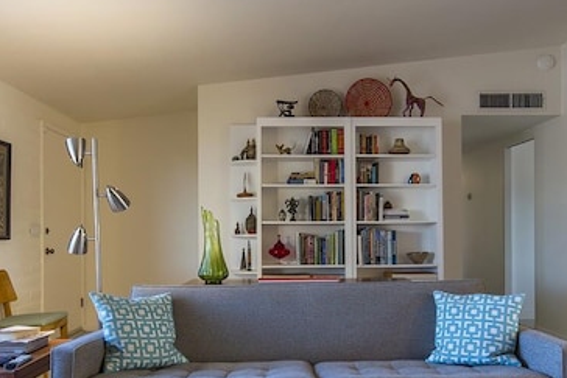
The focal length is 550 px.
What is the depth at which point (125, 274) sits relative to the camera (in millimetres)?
6023

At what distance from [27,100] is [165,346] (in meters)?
3.18

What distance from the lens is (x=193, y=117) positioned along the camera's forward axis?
6198 mm

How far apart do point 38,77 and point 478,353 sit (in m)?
3.74

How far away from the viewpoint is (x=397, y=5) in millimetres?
3690

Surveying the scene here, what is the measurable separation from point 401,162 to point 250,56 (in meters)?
1.58

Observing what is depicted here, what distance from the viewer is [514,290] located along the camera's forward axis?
20.4 feet

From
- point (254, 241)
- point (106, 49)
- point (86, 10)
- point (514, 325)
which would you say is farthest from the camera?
point (254, 241)

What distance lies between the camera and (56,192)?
17.6ft

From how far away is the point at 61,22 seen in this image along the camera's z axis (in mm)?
3399

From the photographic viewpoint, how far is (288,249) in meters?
4.79

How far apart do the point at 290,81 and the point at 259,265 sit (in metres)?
1.68

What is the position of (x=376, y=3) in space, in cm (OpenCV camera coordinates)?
(60, -118, 363)

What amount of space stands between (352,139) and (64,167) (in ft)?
9.30

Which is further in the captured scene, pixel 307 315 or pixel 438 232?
pixel 438 232

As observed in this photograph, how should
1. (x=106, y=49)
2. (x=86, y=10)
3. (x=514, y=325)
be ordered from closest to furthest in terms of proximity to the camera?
(x=514, y=325), (x=86, y=10), (x=106, y=49)

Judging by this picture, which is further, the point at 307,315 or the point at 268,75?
the point at 268,75

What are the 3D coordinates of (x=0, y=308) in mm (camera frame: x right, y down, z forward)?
(-2081, 898, 4196)

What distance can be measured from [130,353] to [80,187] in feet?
12.7

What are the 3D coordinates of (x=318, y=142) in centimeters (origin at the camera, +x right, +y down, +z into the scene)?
(31, -39, 472)

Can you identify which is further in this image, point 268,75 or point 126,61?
point 268,75

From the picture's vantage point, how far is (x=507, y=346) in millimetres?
2376

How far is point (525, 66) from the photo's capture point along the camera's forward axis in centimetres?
495
